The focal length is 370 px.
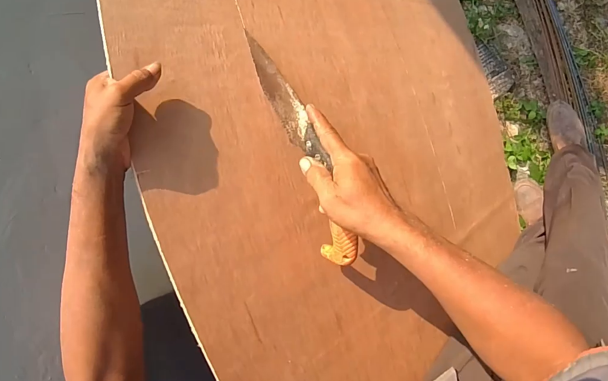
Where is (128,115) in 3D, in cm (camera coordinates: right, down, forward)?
(-17.6, -7.4, 33.7)

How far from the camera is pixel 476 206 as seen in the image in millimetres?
848

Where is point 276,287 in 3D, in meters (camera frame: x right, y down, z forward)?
(-0.034, 0.121, 0.454)

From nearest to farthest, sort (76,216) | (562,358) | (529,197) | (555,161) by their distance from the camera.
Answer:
(562,358) → (76,216) → (555,161) → (529,197)

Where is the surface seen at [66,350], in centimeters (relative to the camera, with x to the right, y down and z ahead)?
(-22.9, 15.4, 28.1)

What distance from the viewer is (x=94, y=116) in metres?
0.315

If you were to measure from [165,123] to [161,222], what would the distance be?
110 mm

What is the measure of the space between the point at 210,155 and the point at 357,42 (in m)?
0.364

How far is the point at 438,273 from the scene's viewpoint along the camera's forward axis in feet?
1.132

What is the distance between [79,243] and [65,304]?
0.064m

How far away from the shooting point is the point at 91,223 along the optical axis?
1.020ft

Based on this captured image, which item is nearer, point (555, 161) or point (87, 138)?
point (87, 138)

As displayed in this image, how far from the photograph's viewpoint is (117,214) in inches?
13.38

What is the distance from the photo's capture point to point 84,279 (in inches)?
11.78

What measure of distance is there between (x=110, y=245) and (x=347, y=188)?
9.69 inches

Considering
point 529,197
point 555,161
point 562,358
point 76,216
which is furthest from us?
point 529,197

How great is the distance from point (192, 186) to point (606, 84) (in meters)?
1.127

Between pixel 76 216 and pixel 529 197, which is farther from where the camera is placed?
pixel 529 197

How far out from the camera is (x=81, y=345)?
0.921ft

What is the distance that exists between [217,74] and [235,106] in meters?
0.046

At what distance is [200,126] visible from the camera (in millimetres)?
416

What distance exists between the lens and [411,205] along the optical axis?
25.96 inches

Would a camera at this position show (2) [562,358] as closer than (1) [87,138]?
Yes
